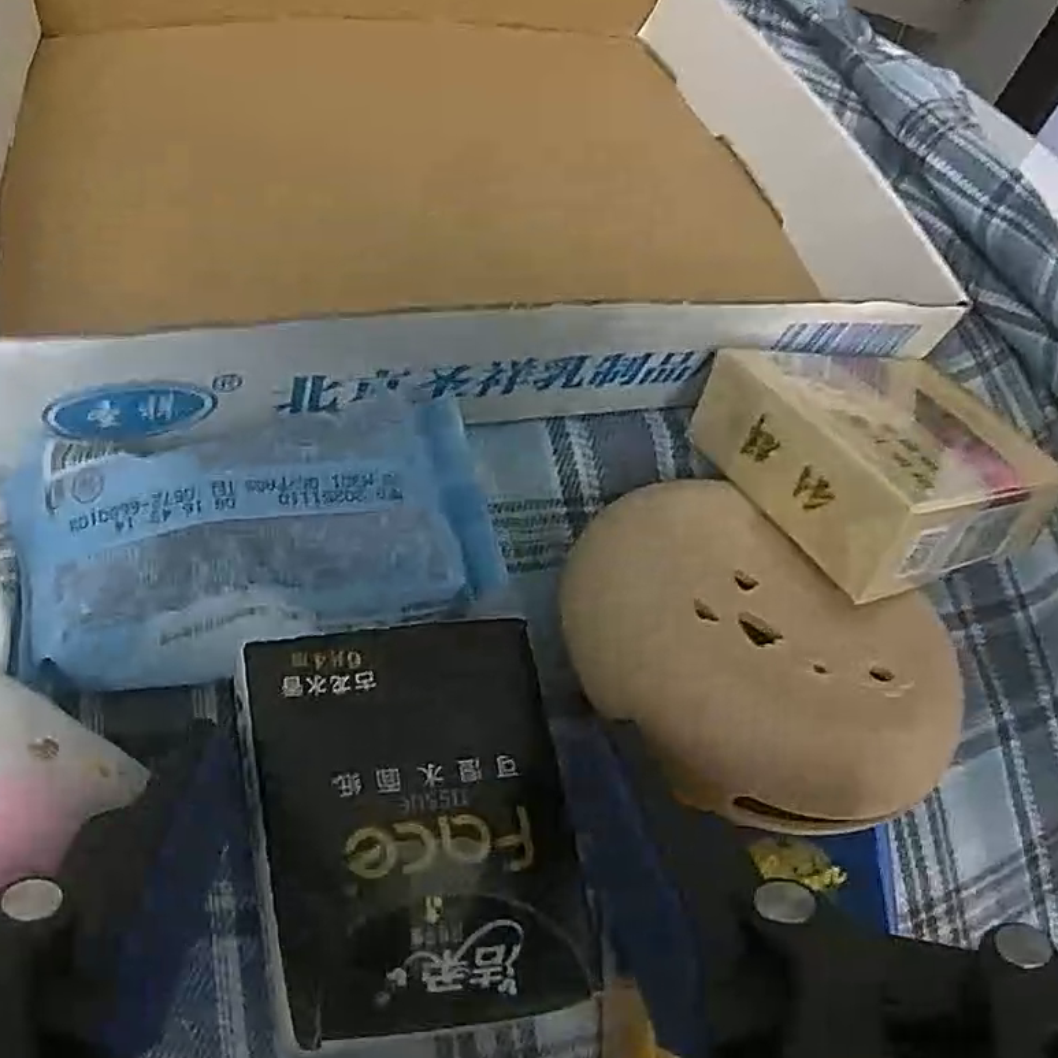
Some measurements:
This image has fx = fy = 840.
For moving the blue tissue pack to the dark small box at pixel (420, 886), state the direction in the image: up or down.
Down.
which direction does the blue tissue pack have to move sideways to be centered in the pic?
Right.
